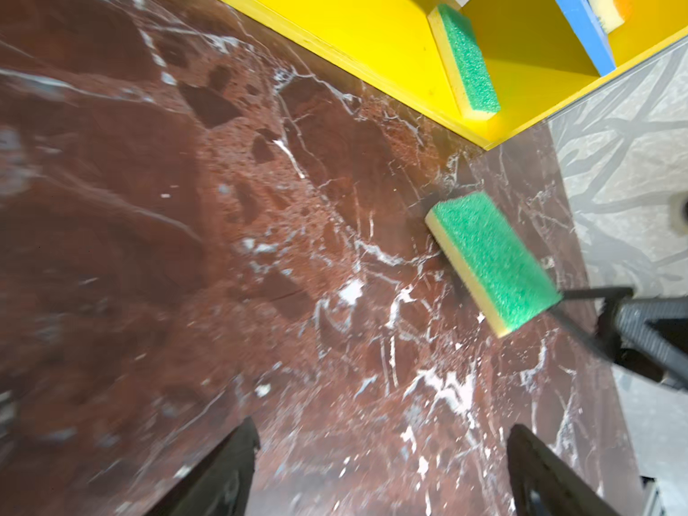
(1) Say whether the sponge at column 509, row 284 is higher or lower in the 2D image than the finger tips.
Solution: Higher.
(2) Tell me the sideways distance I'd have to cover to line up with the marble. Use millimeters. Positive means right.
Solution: -88
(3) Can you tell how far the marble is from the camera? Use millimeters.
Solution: 149
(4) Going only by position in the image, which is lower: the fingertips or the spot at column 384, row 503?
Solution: The spot at column 384, row 503.
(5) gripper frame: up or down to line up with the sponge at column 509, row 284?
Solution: down
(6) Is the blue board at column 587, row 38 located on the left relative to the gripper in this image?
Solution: No.
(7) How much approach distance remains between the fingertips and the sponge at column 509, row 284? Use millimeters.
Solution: 155
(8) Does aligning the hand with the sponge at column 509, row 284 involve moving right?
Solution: Yes.
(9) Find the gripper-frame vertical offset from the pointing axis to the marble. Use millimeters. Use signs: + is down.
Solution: -21
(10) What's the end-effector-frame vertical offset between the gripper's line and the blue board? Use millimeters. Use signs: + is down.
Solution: -136
